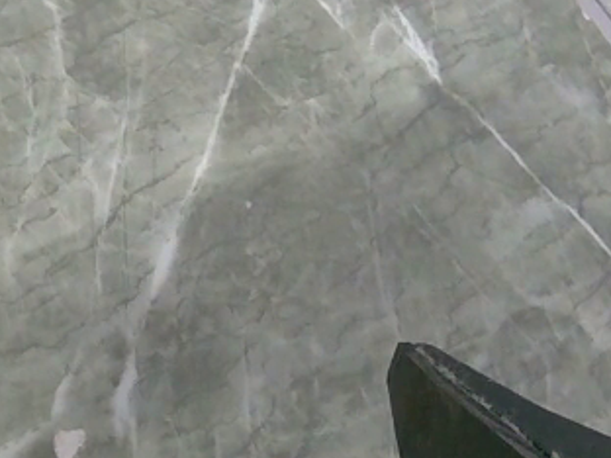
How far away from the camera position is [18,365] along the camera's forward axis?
0.678 feet

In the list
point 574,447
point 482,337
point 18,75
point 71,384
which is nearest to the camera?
point 574,447

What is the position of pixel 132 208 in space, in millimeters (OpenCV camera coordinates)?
(-49, -6, 233)

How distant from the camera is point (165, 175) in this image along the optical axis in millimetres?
240

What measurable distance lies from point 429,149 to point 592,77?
6.1 centimetres

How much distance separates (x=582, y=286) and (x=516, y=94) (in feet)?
0.213

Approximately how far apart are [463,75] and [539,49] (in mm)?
28

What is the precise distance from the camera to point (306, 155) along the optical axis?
0.250 meters

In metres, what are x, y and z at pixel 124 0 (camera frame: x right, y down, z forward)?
(-0.059, -0.073, 0.270)

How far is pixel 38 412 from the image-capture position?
201mm

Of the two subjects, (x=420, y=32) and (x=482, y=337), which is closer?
(x=482, y=337)

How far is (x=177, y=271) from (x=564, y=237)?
10.8 centimetres

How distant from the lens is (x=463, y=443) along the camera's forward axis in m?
0.116

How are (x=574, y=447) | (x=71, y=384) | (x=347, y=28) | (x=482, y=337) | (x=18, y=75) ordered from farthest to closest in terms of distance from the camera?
1. (x=347, y=28)
2. (x=18, y=75)
3. (x=482, y=337)
4. (x=71, y=384)
5. (x=574, y=447)

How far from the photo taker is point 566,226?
0.249 metres

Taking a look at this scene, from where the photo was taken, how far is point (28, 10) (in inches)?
10.38

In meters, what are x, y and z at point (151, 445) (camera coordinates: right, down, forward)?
(-0.038, 0.053, 0.202)

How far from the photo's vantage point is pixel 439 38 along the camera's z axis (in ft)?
0.912

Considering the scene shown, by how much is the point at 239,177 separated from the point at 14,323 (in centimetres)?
7.5

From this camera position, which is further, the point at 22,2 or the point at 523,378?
the point at 22,2

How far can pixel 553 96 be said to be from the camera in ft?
0.892

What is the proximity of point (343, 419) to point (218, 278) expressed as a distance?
0.161 ft

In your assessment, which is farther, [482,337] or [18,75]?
[18,75]
